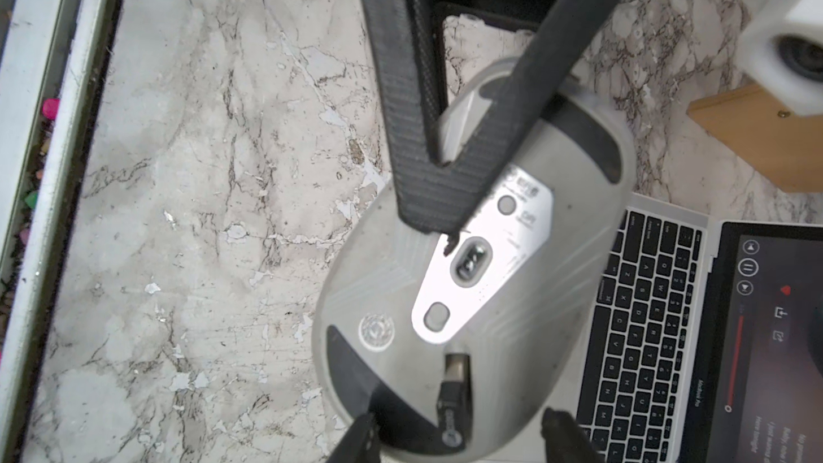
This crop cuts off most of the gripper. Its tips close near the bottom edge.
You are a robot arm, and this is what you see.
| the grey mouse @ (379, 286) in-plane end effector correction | left by 2.3 centimetres / up by 3.4 centimetres |
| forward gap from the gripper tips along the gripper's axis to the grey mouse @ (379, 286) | 1.3 centimetres |
